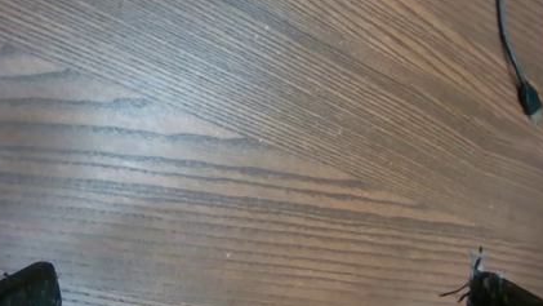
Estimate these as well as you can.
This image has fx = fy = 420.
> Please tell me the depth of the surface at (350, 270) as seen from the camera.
33.9cm
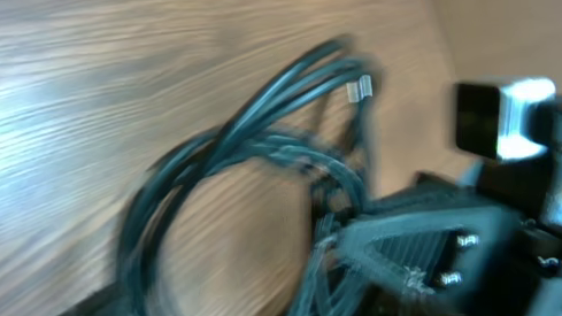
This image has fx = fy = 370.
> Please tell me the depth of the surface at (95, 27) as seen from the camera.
34.3cm
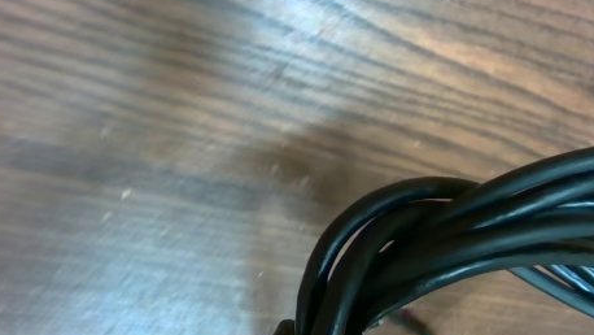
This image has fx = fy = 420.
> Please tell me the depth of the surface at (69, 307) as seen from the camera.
15.9cm
